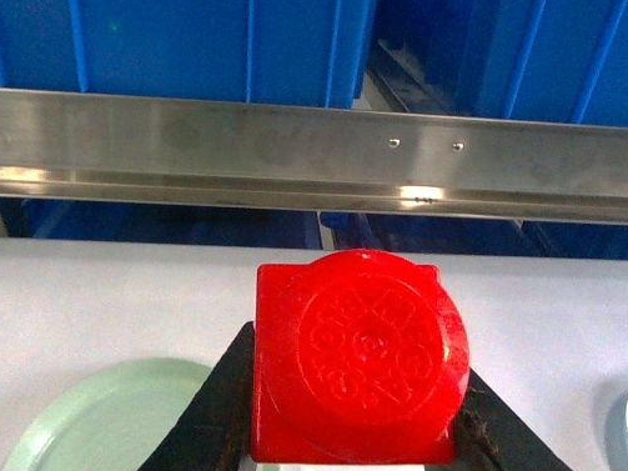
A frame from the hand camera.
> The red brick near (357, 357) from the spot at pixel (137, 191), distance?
Approximately 41.9 centimeters.
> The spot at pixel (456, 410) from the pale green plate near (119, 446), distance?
Approximately 34.6 centimeters.
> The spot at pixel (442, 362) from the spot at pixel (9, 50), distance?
Approximately 43.2 centimeters.
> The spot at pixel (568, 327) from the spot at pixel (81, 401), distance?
Approximately 45.5 centimeters.
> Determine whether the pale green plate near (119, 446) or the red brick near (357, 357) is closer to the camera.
The red brick.
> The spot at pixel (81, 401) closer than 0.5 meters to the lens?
Yep.
